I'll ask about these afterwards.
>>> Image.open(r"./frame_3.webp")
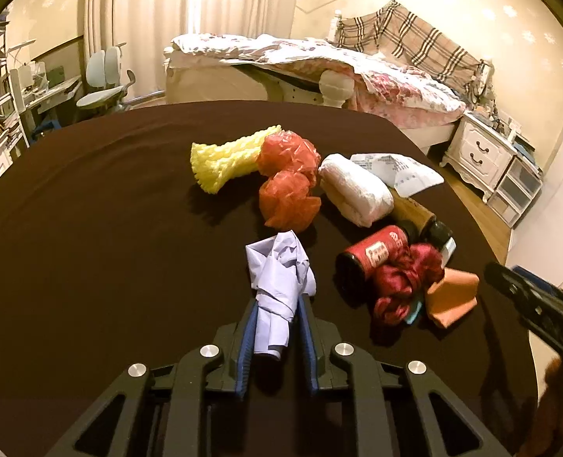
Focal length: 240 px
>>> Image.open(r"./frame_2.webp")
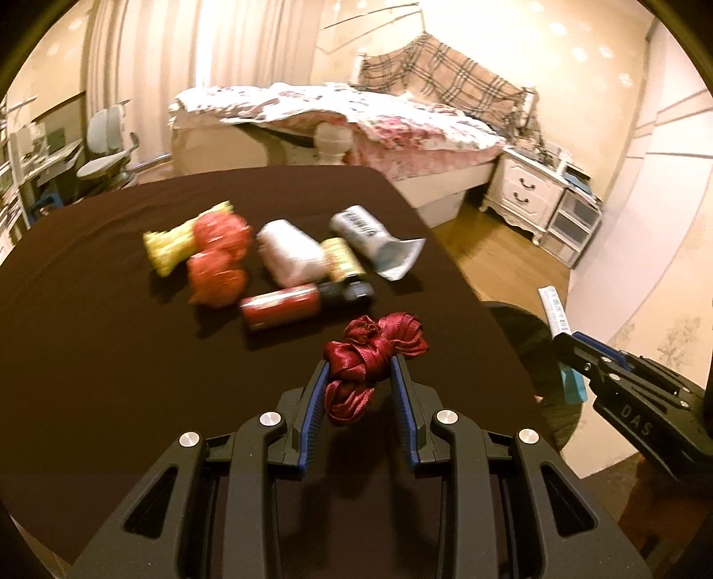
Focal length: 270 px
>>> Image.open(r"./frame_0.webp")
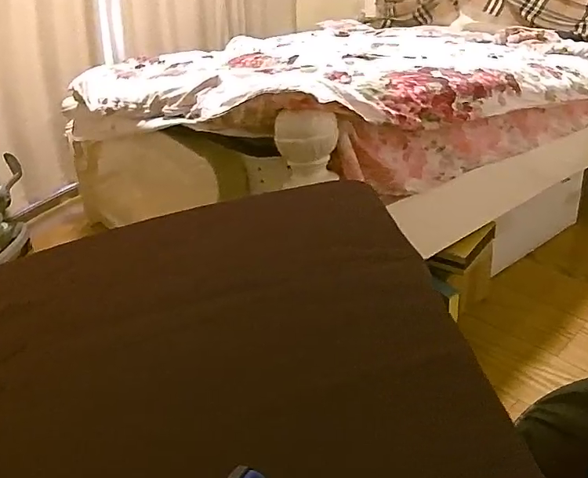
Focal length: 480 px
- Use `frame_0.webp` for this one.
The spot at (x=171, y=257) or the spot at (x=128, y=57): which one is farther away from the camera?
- the spot at (x=128, y=57)
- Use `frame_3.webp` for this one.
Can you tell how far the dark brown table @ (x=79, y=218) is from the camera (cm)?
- approximately 15.6 centimeters
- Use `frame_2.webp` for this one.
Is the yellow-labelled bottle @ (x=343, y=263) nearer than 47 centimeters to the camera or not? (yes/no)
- yes
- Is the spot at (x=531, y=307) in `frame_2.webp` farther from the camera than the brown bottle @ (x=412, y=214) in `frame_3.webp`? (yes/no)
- yes
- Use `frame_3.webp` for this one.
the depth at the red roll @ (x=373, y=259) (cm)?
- approximately 13.2 centimeters
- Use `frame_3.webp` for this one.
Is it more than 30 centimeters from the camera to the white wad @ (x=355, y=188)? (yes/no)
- no
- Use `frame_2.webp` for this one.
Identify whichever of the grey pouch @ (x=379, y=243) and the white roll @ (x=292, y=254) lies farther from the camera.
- the grey pouch
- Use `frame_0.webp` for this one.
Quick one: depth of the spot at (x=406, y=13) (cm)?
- approximately 264.0 centimeters
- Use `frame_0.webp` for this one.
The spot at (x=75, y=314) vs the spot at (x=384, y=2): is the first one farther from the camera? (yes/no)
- no
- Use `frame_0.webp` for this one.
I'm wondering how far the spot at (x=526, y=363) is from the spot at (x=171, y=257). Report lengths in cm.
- approximately 89.9 centimeters
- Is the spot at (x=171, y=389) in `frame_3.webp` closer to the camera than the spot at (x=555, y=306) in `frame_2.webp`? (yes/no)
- yes
